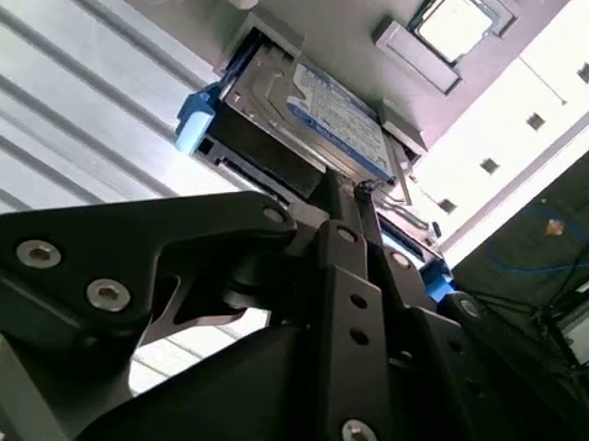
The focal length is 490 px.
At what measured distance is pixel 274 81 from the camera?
20.9 centimetres

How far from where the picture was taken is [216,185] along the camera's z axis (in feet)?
1.14

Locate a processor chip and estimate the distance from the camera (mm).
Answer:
(456, 21), 272 mm

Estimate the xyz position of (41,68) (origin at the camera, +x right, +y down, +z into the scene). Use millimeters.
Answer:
(-161, -97, 315)

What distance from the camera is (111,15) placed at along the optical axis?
11.69 inches

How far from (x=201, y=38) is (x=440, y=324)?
9.87 inches

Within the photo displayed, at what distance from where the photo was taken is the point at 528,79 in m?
0.30

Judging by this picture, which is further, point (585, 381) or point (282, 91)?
point (585, 381)

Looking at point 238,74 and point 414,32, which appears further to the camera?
point 414,32

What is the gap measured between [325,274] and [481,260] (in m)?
1.27

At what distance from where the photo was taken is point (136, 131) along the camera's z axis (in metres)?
0.33

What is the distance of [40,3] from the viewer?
0.30 meters

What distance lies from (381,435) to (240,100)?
0.424 ft

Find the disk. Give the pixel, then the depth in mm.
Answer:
[308,113], 206 mm

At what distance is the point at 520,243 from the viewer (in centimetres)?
123.7

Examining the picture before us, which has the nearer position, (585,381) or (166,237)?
(166,237)

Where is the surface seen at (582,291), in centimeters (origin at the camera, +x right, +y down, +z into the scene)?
(62.9, 15.5, 104.1)

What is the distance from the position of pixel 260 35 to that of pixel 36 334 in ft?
0.72

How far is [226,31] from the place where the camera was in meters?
0.29
